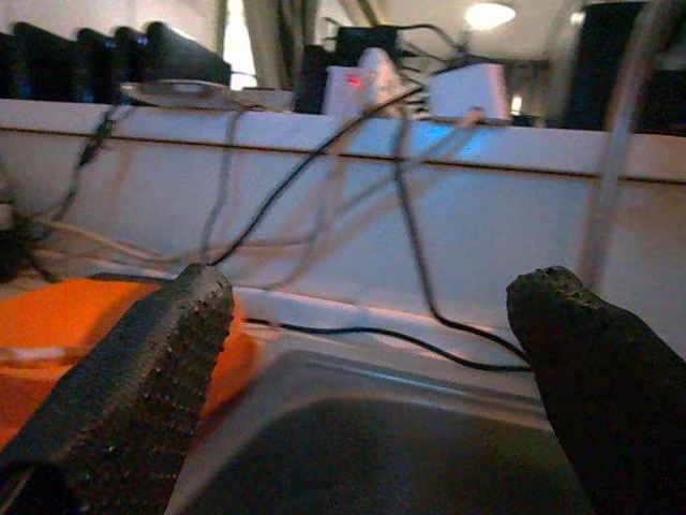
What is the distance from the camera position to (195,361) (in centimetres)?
7.8

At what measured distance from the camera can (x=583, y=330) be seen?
0.077 metres

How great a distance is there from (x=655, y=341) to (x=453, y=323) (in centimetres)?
33.3

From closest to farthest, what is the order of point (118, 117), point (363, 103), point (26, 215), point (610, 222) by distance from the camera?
1. point (610, 222)
2. point (363, 103)
3. point (118, 117)
4. point (26, 215)

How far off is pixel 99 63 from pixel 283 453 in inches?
22.84

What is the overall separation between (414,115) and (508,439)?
11.92 inches

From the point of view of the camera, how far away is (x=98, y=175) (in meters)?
0.541

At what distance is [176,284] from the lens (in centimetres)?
8.6

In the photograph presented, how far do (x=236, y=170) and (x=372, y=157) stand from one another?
0.153 metres

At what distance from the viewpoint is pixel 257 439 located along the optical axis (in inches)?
12.08

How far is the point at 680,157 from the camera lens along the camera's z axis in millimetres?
351

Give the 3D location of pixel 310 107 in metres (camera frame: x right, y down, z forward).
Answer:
(-0.038, -0.168, 0.505)

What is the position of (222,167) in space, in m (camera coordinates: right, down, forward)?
(-0.134, -0.093, 0.479)

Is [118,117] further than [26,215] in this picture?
No

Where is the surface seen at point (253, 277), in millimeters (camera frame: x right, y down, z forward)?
(-105, 30, 505)

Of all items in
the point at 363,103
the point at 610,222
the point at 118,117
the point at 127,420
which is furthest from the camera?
the point at 118,117

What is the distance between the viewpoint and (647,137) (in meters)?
0.353

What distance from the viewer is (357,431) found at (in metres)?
0.369

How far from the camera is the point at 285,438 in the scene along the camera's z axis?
33.2 centimetres

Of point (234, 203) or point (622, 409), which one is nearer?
point (622, 409)

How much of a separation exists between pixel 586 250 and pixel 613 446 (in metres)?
0.338

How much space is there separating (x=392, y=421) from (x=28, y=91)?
0.655m

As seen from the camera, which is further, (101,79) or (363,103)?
(101,79)
